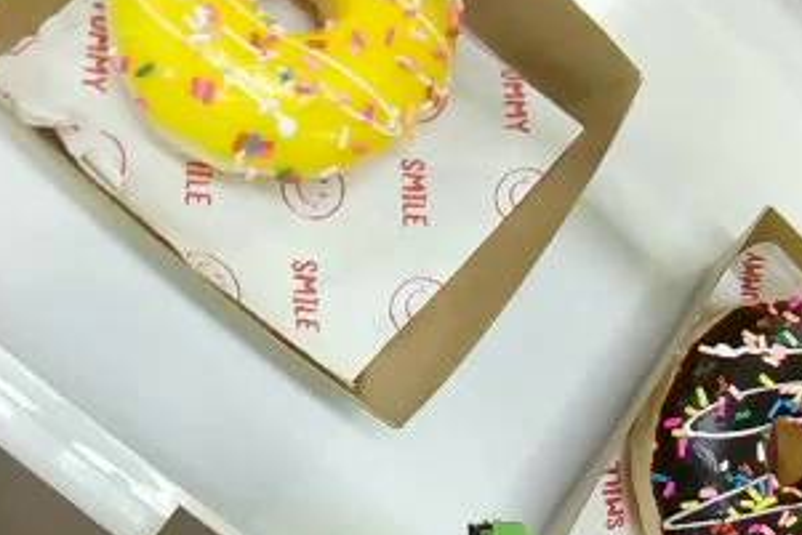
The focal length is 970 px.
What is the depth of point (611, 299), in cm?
27.7
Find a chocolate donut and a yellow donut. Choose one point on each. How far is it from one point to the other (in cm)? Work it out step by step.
Chocolate donut: pixel (760, 517), depth ≈ 23.7 cm
Yellow donut: pixel (262, 99), depth ≈ 22.1 cm
Difference across the image ≈ 17.5 cm
Depth difference = 23.7 - 22.1 = 1.6 cm
Straight-line distance = √(difference across the image² + depth difference²) = √(17.5² + 1.6²) = 17.6 cm
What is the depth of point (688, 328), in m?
0.26
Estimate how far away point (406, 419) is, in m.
0.23
